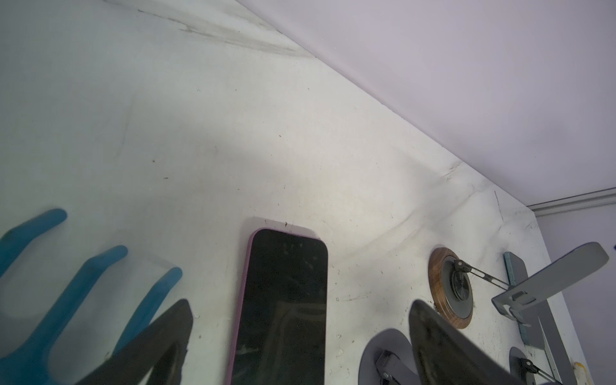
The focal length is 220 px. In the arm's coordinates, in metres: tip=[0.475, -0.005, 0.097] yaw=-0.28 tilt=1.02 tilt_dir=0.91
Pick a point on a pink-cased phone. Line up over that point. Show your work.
Pink-cased phone: at (283, 299)
Spot straight below the gripper: (252, 307)
Error right in the picture: about 0.024 m
Error up in the picture: about 0.004 m
Picture right, in the arm's axes = (cos(yaw), sin(yaw)) = (cos(-0.28), sin(-0.28)) = (0.961, -0.276)
Picture up, in the arm's axes = (-sin(yaw), cos(yaw)) = (0.276, 0.961)
Move = error right * picture right + error up * picture up = 0.024 * (0.961, -0.276) + 0.004 * (0.276, 0.961) = (0.024, -0.003) m
Target = tip + move = (0.475, -0.005) + (0.024, -0.003) = (0.499, -0.008) m
Length of the move = sqrt(0.024^2 + (-0.003)^2) = 0.024 m
Lined up already (within 0.02 m)? 0.024 >= 0.02, so no
